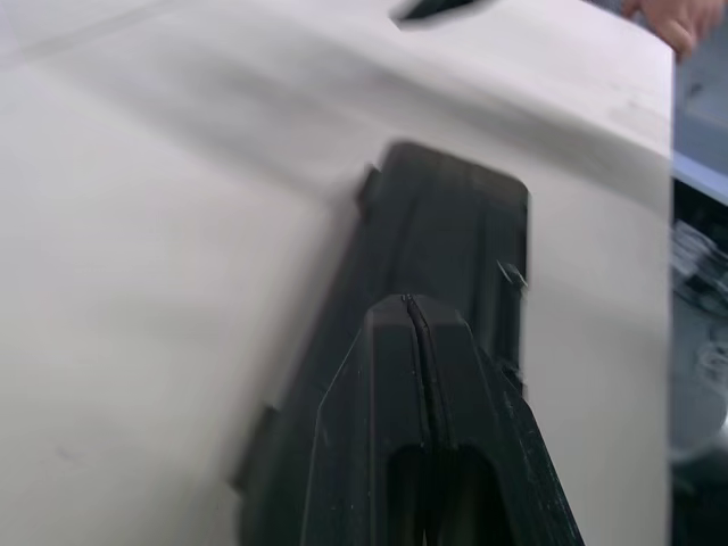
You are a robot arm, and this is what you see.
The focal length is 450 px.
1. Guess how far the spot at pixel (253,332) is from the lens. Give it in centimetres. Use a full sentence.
The spot at pixel (253,332) has a depth from the camera of 18.3 centimetres.
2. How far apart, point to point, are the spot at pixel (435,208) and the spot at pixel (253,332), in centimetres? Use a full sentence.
The spot at pixel (435,208) and the spot at pixel (253,332) sit about 10.5 centimetres from each other.
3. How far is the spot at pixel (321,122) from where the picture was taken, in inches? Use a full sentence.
The estimated depth of the spot at pixel (321,122) from the camera is 11.0 inches.
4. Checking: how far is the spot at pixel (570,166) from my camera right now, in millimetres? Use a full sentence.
Measured from the camera, the spot at pixel (570,166) is 315 millimetres away.
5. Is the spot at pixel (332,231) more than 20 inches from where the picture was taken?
No
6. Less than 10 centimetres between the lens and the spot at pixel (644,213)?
No
